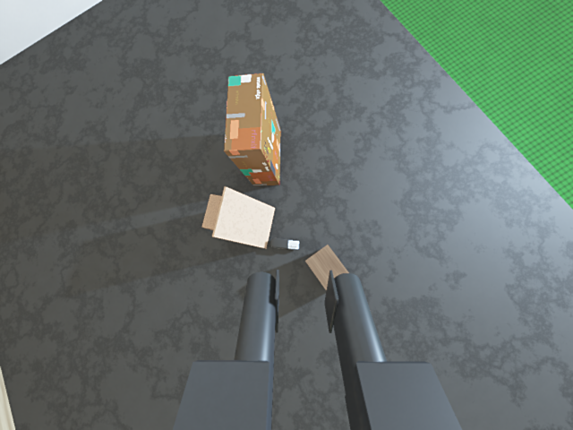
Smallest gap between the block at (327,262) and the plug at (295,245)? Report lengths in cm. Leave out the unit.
2.2
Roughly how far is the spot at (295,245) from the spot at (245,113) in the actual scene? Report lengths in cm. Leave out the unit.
19.2
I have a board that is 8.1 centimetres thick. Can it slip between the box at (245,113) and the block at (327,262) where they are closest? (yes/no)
yes
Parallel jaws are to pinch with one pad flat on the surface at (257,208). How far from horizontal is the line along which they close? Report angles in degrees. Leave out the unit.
29
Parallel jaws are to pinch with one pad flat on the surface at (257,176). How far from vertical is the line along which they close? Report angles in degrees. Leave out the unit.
90
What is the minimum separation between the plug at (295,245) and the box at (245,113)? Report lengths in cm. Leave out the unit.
8.7
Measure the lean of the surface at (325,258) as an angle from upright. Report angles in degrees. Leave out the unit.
90
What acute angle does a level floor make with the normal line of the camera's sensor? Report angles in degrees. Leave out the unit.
77
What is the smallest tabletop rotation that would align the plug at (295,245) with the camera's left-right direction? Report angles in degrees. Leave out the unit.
6
